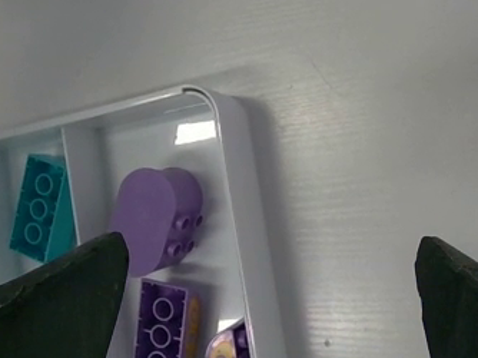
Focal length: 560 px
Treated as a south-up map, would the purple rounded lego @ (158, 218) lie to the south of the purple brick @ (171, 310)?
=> yes
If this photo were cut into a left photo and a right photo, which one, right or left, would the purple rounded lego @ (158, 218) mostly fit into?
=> left
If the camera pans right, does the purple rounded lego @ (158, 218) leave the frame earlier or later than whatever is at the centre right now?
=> earlier
